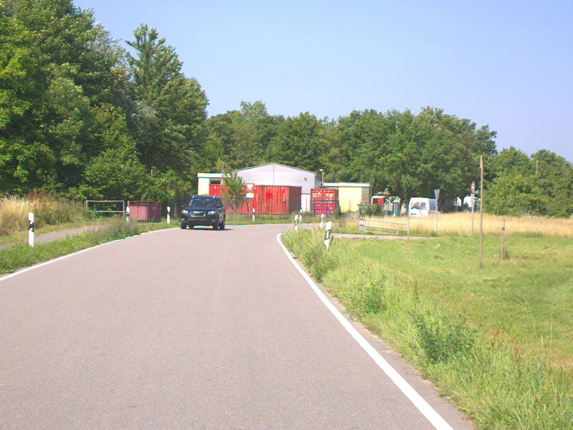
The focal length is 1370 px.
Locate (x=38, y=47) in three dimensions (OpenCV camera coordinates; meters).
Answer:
(-13.63, -9.16, 75.22)

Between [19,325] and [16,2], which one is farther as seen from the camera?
[16,2]

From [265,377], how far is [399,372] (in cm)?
140

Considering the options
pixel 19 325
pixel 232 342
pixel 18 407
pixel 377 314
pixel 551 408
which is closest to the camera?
pixel 551 408

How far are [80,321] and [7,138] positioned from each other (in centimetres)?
6141

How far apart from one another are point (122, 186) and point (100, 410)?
6839cm

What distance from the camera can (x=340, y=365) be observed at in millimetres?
12769

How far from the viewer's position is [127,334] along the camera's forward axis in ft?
48.9

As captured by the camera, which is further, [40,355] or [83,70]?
[83,70]

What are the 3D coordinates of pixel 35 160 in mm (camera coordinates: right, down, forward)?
(-13639, -2949, 74086)

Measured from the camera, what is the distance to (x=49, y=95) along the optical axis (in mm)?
77196

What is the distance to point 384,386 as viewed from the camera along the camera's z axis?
11.5m

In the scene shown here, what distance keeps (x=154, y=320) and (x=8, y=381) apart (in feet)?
18.5

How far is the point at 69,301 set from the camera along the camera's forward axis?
1936cm

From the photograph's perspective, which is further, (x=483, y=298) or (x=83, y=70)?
(x=83, y=70)

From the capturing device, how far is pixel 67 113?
78.0m

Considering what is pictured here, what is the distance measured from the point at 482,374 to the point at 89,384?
3172 millimetres

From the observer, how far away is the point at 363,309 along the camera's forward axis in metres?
19.0

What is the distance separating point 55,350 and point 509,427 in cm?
597

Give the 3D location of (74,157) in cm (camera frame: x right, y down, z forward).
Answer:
(-1192, -323, 7682)

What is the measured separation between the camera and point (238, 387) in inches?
433

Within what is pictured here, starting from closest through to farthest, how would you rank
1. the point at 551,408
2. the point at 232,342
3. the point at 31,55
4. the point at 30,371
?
the point at 551,408 < the point at 30,371 < the point at 232,342 < the point at 31,55

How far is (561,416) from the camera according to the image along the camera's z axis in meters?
8.66
